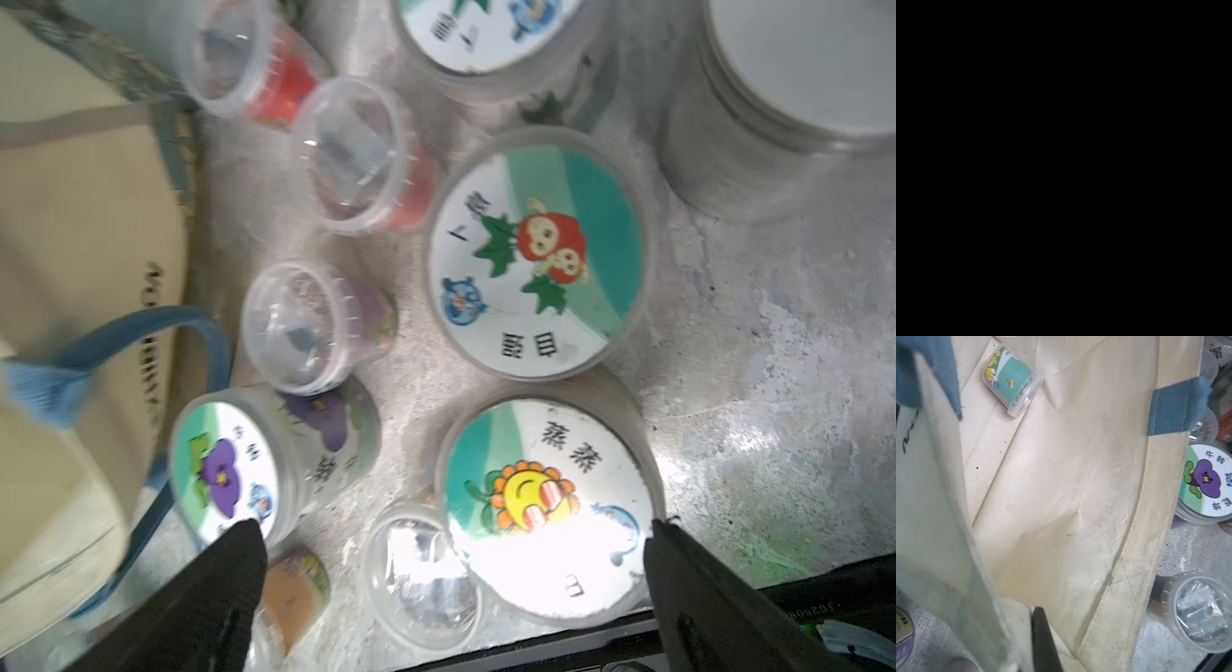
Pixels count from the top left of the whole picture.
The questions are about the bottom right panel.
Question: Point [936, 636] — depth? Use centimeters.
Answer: around 20.9 cm

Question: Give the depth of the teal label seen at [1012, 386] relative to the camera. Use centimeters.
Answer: around 25.9 cm

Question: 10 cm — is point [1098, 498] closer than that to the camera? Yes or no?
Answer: no

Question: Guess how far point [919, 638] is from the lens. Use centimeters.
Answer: around 20.5 cm

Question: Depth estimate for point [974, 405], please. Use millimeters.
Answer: around 275 mm

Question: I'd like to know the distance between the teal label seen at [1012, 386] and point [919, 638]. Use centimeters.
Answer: around 33.8 cm

